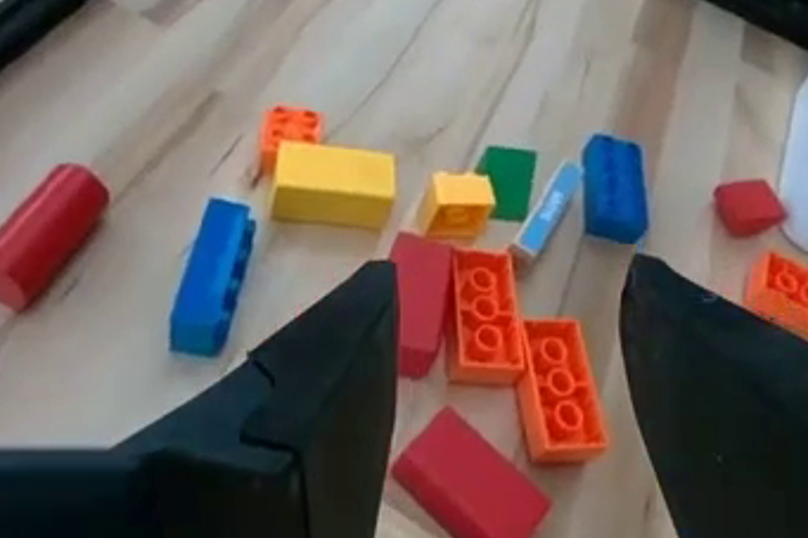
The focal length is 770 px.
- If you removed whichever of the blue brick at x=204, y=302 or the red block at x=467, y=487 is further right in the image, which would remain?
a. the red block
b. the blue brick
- b.
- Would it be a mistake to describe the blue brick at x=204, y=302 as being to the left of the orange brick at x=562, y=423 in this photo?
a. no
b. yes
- a.
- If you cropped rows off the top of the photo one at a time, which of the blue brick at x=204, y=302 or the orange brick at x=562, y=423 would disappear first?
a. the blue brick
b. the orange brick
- a.
